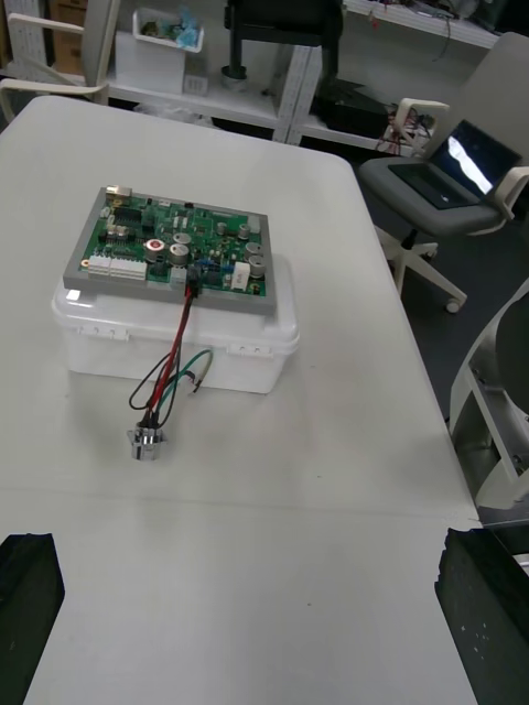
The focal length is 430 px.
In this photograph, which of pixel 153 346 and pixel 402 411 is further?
pixel 402 411

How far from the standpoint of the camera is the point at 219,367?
465mm

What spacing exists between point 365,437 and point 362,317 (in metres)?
0.219

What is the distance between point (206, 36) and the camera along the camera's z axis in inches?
102.15

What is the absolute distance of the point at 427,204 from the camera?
1.587m

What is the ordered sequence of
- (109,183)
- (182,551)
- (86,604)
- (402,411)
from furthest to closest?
(109,183), (402,411), (182,551), (86,604)

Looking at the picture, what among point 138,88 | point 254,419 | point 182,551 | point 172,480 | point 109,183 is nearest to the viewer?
point 182,551

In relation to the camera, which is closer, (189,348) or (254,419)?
(189,348)

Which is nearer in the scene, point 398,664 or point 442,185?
point 398,664

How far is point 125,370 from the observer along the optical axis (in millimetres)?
470

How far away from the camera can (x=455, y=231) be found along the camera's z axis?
1.553 metres

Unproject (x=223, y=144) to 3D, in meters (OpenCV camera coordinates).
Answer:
(-0.086, -0.470, 0.980)

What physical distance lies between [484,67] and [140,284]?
192.9cm

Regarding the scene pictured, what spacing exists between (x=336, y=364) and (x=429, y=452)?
158 millimetres

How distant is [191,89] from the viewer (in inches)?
102.43

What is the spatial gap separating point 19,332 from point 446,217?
4.895 feet

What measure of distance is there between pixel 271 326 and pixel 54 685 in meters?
0.335

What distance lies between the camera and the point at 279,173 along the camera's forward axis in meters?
0.943

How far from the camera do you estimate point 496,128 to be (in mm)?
1645

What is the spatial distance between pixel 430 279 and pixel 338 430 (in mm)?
1613

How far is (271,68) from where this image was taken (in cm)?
275.8

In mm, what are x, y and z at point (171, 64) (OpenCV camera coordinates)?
(-512, -1646, 2455)

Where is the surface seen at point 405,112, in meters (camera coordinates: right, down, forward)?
(0.577, -0.955, 1.716)
